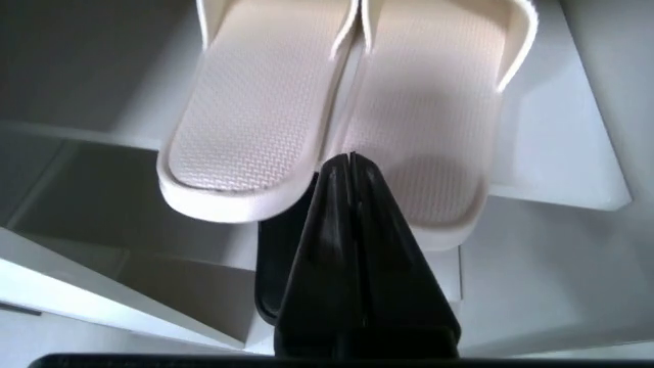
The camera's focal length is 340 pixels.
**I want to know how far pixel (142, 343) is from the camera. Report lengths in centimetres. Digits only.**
65.3

